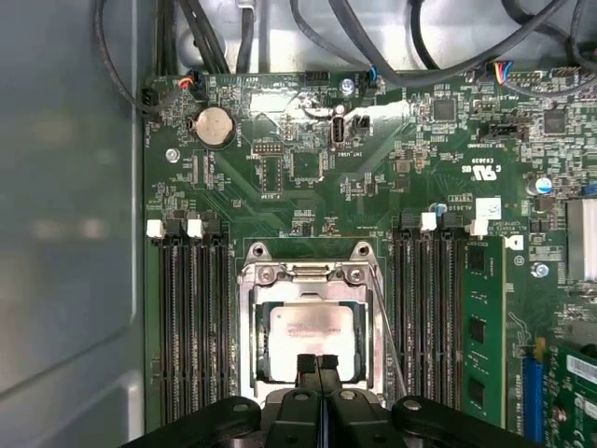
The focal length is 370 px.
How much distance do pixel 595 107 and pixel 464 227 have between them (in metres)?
0.10

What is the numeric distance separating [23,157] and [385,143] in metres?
0.16

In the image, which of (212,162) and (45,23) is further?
(212,162)

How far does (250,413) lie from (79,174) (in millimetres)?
114

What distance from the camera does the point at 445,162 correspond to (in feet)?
0.64

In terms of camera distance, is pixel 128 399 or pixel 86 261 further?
pixel 128 399

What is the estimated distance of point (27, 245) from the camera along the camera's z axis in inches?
4.74

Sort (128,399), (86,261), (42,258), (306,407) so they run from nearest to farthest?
(306,407)
(42,258)
(86,261)
(128,399)

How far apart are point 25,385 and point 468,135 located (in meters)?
0.22

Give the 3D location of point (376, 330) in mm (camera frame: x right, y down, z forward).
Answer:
(42, 54, 194)

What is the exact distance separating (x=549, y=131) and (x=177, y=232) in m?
0.20

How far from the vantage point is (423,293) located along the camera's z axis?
7.57 inches

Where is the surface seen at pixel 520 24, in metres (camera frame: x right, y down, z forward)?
(0.115, -0.104, 0.188)

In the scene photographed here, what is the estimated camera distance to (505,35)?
0.684 feet

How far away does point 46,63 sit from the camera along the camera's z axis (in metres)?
0.13

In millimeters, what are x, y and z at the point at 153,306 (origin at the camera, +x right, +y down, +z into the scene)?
(-77, 42, 198)

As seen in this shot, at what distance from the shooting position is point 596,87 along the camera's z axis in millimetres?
194

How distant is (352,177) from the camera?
0.20 m

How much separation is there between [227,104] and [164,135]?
3.8 centimetres

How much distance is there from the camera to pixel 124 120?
0.18 m

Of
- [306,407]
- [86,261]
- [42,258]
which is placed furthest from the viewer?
[86,261]

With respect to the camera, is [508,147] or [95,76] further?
[508,147]

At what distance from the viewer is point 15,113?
11.5cm
